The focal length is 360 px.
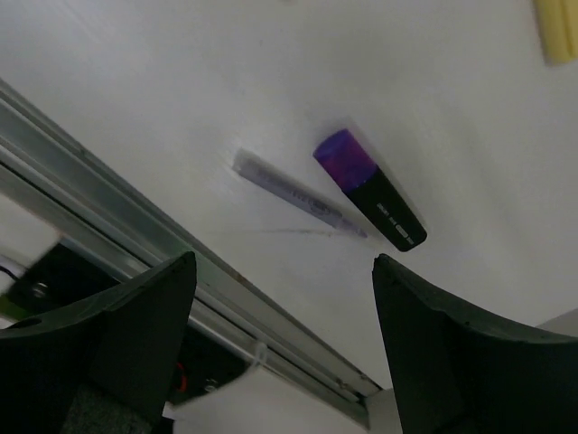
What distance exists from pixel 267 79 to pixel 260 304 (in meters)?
0.19

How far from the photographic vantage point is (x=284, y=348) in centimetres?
35.8

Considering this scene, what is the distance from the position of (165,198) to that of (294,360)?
8.91 inches

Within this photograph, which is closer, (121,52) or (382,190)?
(121,52)

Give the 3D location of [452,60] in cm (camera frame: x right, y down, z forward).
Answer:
(8.6, -8.5, 19.4)

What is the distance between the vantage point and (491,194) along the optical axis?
9.69 inches

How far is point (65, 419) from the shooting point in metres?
0.07

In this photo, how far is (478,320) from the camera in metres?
0.08

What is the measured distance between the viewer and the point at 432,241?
268 millimetres

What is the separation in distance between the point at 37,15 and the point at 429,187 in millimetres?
243

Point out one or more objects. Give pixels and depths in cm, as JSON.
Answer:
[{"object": "purple marker", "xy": [370, 190], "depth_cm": 22.2}, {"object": "yellow marker", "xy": [560, 27], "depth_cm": 17.7}, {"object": "thin pale pen", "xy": [298, 192], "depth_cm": 23.5}, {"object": "metal rail", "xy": [121, 197], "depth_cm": 23.8}]

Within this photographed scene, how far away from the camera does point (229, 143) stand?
0.22m

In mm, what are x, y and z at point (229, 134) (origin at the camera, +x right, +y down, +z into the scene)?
(-40, -48, 214)

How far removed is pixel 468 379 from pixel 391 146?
17.6 centimetres

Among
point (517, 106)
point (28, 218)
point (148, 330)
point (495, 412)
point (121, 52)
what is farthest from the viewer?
point (28, 218)

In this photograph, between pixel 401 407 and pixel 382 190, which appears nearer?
pixel 401 407

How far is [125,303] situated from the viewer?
0.09 meters

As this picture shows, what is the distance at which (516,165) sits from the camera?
23.4 cm
